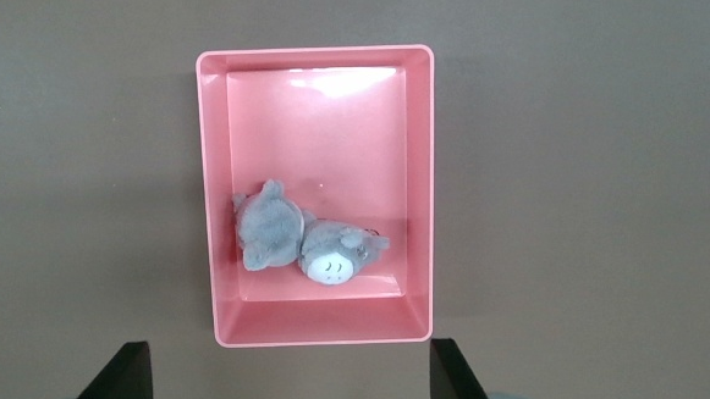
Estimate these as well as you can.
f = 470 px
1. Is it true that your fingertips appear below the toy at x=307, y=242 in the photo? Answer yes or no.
Yes.
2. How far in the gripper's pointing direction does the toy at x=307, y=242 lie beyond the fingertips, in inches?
Roughly 15.0 in.
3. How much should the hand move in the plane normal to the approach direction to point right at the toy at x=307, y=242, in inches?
0.1 in left / 2.4 in down.
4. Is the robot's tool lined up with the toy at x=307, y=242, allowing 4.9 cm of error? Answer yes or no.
No.
